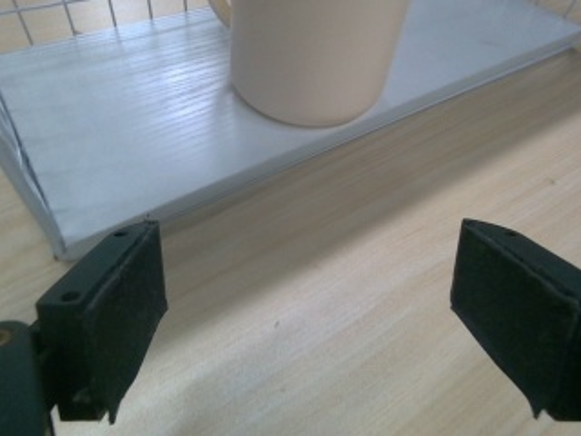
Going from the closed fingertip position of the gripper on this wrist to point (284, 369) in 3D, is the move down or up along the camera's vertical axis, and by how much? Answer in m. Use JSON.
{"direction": "down", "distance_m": 0.048}

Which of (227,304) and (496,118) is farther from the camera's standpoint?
(496,118)

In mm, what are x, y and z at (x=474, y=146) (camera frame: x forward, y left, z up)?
(238, -108, 42)

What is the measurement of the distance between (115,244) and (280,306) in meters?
0.09

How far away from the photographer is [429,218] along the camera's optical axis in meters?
0.20

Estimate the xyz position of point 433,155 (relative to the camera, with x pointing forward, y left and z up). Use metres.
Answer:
(0.228, -0.080, 0.036)

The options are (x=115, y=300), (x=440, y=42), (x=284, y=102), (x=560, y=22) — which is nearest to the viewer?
(x=115, y=300)

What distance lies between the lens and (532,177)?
0.23 m

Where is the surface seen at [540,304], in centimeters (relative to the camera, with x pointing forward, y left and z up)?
(7.4, -4.5, -1.6)

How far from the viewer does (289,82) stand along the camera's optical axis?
185 mm

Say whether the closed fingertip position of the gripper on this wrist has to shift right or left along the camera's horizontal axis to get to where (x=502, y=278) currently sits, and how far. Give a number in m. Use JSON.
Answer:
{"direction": "right", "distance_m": 0.041}

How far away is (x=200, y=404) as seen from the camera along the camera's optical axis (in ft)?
0.44

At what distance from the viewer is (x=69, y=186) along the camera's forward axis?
165 mm

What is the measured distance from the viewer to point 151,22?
25.7 cm

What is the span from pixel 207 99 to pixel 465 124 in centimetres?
15.9

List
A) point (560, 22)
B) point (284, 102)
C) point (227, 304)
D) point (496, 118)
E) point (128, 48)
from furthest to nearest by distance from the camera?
1. point (560, 22)
2. point (496, 118)
3. point (128, 48)
4. point (284, 102)
5. point (227, 304)

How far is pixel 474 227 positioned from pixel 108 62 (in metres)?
0.22

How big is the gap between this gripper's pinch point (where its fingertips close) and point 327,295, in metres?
0.06

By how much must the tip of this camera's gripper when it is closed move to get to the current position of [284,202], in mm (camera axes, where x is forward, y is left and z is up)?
(80, 7, 15)

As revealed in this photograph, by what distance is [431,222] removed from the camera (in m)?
0.20

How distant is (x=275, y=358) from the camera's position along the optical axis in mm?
146

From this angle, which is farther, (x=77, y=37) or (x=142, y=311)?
(x=77, y=37)

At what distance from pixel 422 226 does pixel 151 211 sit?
4.97 inches

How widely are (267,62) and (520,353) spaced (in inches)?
6.02

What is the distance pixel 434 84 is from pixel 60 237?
221mm

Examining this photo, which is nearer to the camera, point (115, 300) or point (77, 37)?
point (115, 300)

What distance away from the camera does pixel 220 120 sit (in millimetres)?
203
